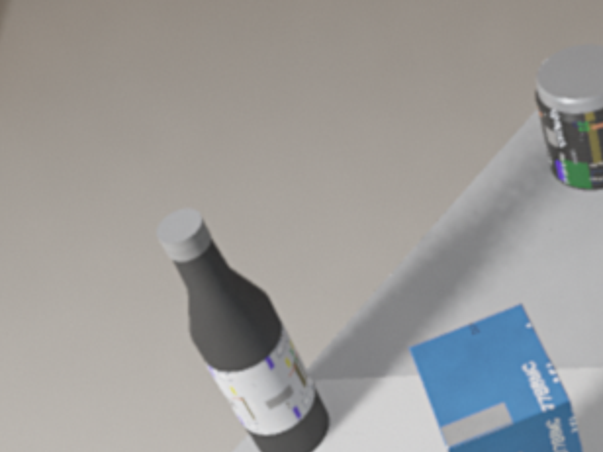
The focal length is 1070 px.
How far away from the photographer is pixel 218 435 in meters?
1.84

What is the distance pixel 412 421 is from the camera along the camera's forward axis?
812 millimetres

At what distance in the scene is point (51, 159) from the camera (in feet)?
8.37

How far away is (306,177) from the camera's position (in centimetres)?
222.6

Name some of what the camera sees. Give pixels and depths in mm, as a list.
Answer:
- jar (588, 116): 851 mm
- bottle (245, 345): 730 mm
- box (513, 451): 584 mm

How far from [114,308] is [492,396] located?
1.62m

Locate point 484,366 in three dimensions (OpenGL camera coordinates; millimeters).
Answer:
(102, -79, -598)

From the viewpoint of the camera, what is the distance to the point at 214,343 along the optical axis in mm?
729

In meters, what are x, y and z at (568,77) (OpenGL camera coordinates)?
(0.221, 0.123, -0.866)

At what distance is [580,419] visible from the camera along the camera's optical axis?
76.5 cm

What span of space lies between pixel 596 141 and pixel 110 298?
144.3 cm

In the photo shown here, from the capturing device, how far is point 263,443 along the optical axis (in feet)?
2.66

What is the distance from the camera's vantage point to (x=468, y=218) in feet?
3.08
